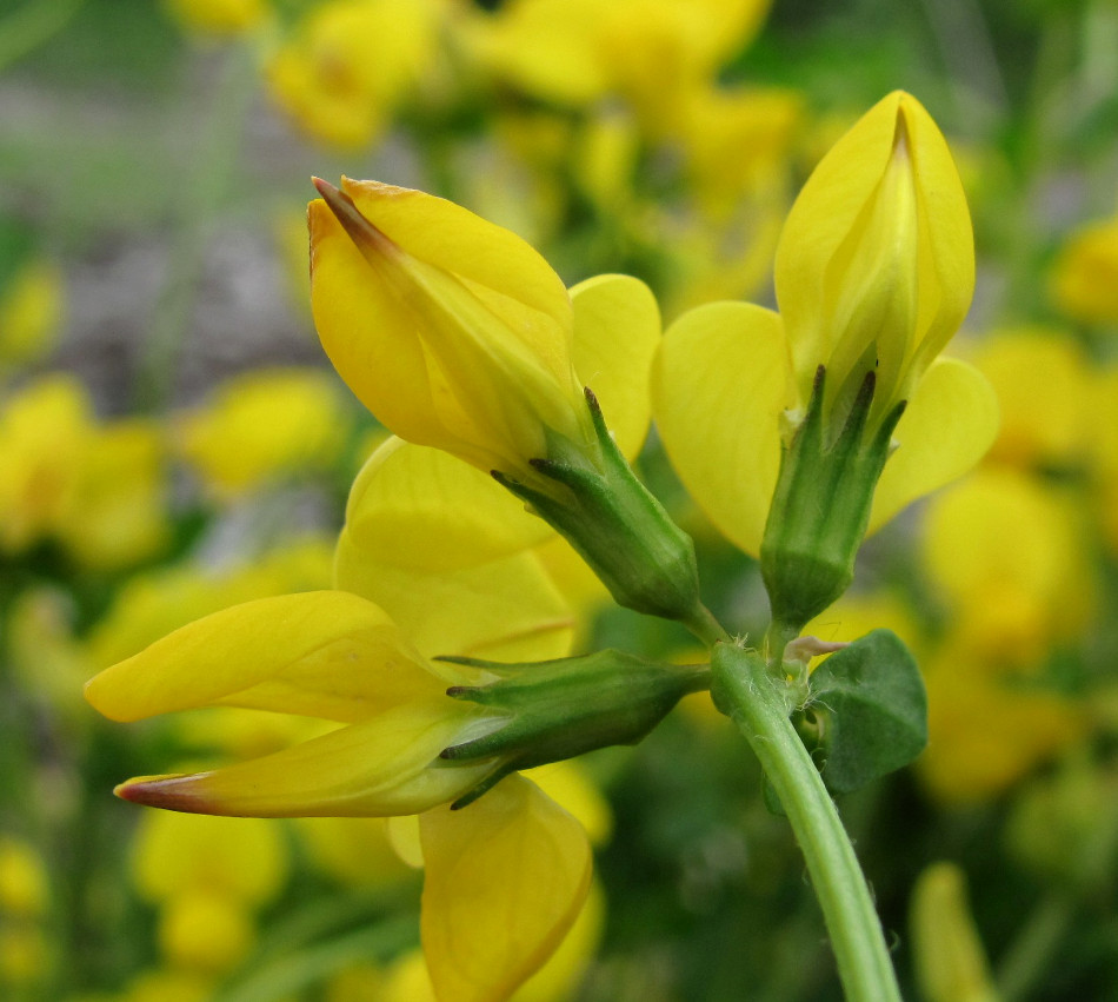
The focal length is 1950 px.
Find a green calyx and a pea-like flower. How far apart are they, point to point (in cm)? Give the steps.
Green calyx: pixel (822, 508), depth: about 4.4 cm
Pea-like flower: pixel (837, 365), depth: about 4.6 cm
Gap in the image plane: about 0.3 cm
Depth gap = 4.6 - 4.4 = 0.2 cm
Straight-line distance = sqrt(gap in the image plane^2 + depth gap^2) = sqrt(0.3^2 + 0.2^2) = 0.4 cm
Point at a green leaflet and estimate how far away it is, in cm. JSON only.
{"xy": [864, 711], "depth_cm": 4.4}
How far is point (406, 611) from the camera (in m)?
0.047
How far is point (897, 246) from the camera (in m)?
0.045
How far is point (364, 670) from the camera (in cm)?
4.3
